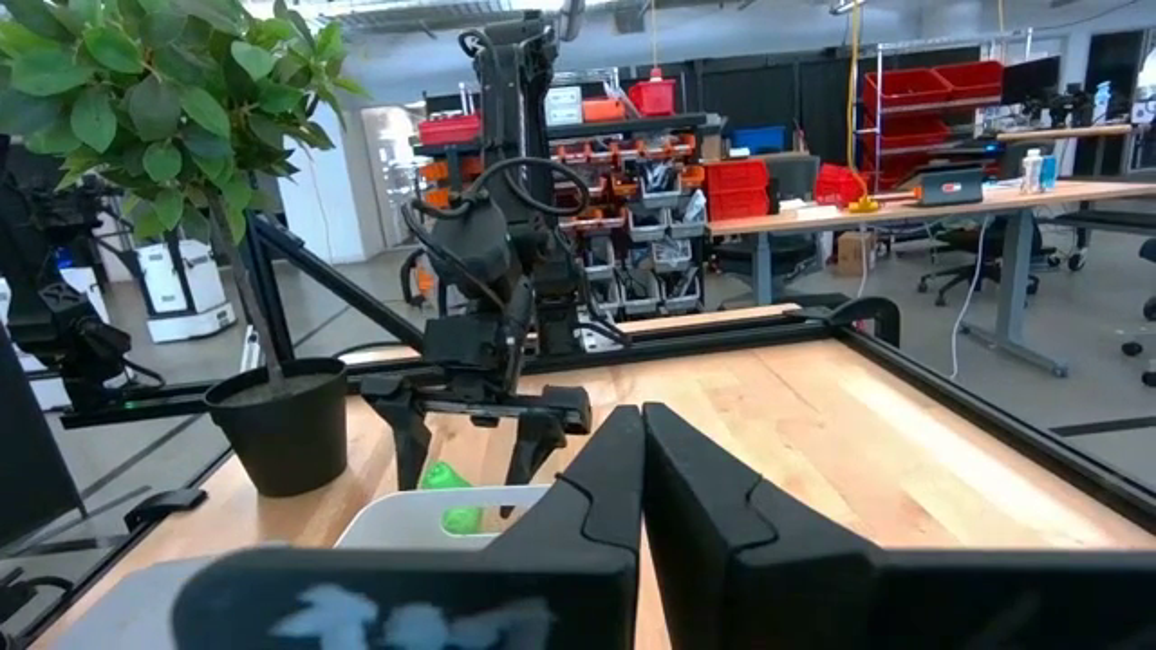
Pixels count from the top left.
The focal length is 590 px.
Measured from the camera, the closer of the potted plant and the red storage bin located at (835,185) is the potted plant.
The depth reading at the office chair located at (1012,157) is 2259 mm.
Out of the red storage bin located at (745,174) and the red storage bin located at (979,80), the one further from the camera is the red storage bin located at (979,80).
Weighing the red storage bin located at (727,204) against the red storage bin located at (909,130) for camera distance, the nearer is the red storage bin located at (727,204).
